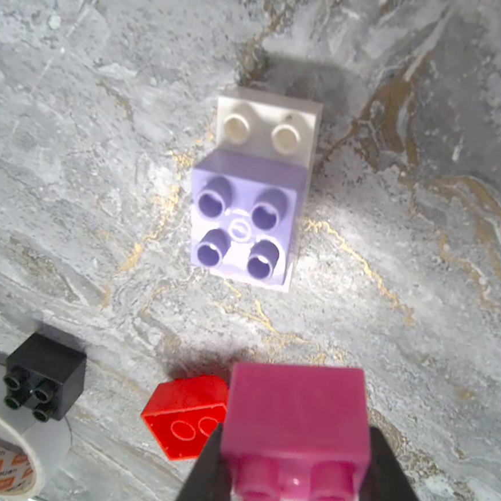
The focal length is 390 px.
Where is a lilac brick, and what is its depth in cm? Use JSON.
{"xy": [249, 192], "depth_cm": 11.1}
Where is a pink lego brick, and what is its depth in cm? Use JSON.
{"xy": [295, 443], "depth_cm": 8.0}
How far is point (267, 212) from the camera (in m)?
0.11
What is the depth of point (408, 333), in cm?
16.9
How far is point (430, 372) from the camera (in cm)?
17.6
